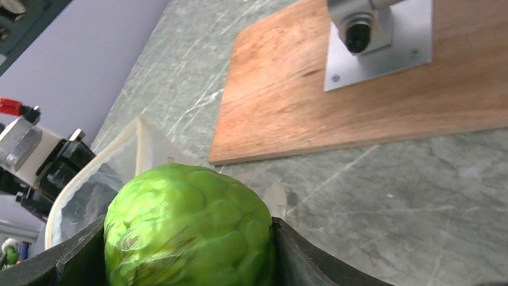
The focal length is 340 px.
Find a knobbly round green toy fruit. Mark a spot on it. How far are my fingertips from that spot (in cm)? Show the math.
Where the fingertips would meet: at (194, 223), depth: about 14.9 cm
Knobbly round green toy fruit: at (190, 250), depth: about 10.1 cm
Ahead = object depth - fingertip depth = 10.1 - 14.9 = -4.8 cm
Right of the fingertips: about 0.1 cm
Down from the fingertips: about 0.2 cm
Total distance = sqrt(ahead^2 + right^2 + down^2) = sqrt((-4.8)^2 + 0.1^2 + 0.2^2) = 4.8 cm
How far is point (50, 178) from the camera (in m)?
0.341
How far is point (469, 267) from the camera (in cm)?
23.1
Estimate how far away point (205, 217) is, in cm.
10.7
